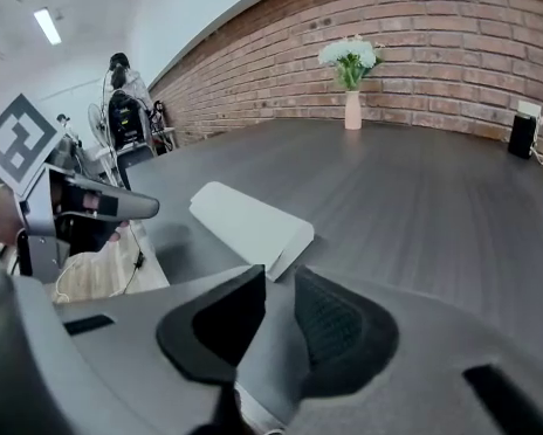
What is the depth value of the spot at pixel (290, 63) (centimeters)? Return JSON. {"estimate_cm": 65.0}
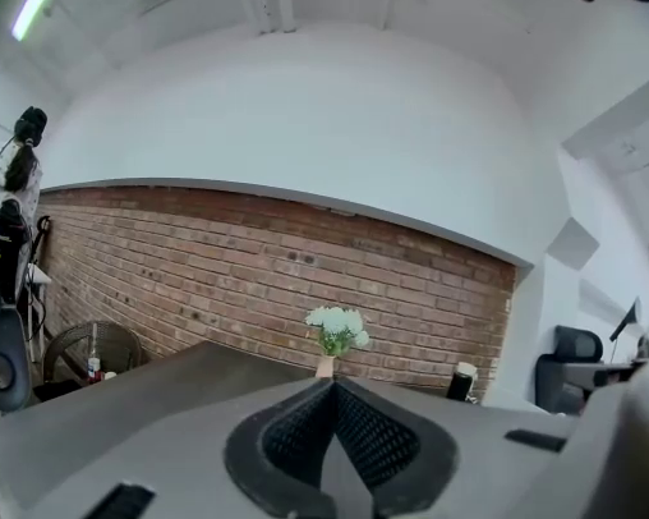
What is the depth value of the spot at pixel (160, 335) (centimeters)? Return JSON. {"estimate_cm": 74.1}
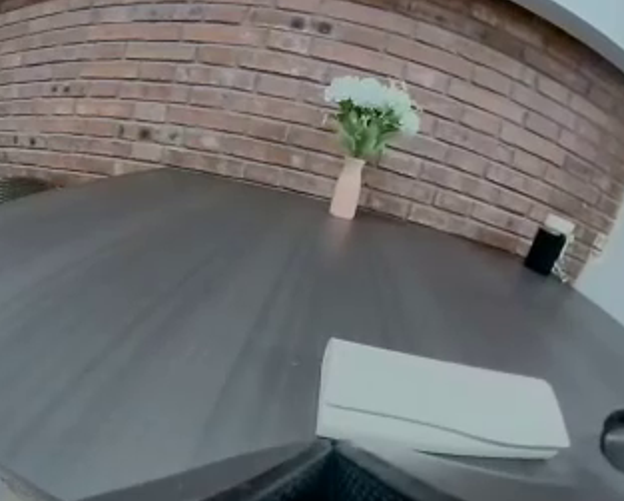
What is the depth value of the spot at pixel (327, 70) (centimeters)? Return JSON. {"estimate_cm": 72.6}
